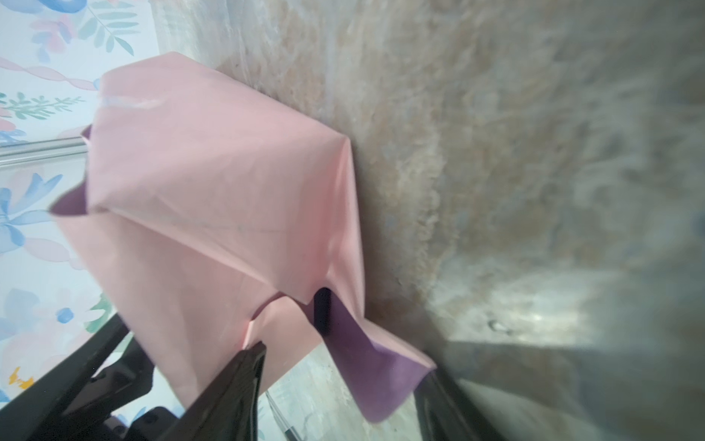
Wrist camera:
[request] Estimate depth: point (43, 422). Measure in millimeters. Digits only.
[reply] 93
[request] Camera-to-point (188, 172) range? Measure in millimeters. Digits only.
[reply] 70
[request] What's the depth of point (60, 28) in this frame? Measure in millimeters. Digits only.
[reply] 383
